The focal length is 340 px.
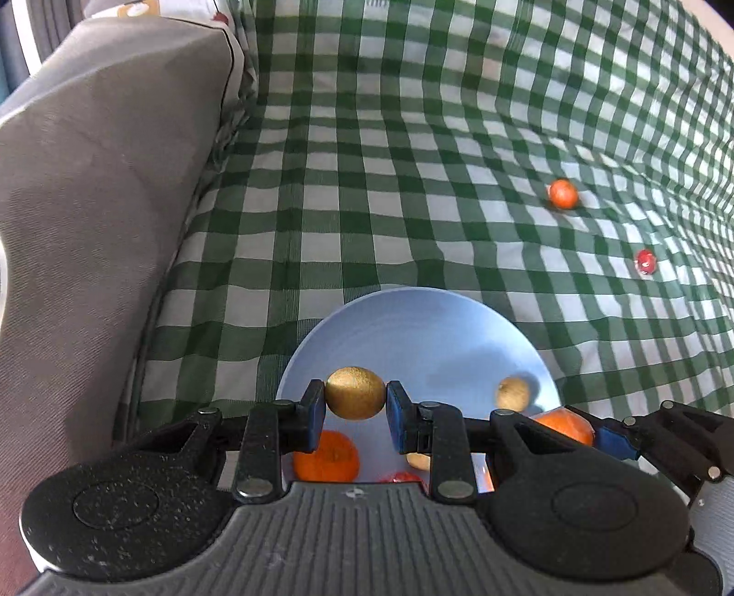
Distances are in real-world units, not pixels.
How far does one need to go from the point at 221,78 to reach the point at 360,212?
19.9 centimetres

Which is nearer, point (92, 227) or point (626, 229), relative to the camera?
point (92, 227)

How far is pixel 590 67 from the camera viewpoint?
1.137 ft

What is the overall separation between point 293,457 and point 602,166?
58.4cm

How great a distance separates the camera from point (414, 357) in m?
0.228

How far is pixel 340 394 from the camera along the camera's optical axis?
0.141m

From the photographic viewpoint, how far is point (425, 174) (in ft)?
1.120

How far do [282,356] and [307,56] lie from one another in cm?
38.6

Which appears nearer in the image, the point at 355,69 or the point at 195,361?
the point at 195,361

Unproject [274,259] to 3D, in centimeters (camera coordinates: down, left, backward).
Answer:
(-3.7, 6.5, -26.1)

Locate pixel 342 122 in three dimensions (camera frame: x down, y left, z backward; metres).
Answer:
(-0.225, 0.018, -0.375)

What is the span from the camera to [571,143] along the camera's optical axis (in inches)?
16.95

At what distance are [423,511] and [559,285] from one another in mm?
311

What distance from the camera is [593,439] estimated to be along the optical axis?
0.135 metres

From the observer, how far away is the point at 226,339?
0.723 ft

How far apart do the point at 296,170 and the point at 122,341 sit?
0.231 metres

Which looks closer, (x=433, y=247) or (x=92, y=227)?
(x=92, y=227)

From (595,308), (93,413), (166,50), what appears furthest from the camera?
(595,308)

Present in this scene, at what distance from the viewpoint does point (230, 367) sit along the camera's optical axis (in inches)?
8.31

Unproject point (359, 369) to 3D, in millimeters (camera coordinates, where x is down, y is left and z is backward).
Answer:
(28, -1, -148)

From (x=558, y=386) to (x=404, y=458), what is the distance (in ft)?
0.471

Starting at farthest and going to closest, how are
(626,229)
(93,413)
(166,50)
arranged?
(626,229), (166,50), (93,413)

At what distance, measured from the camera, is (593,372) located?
9.73 inches
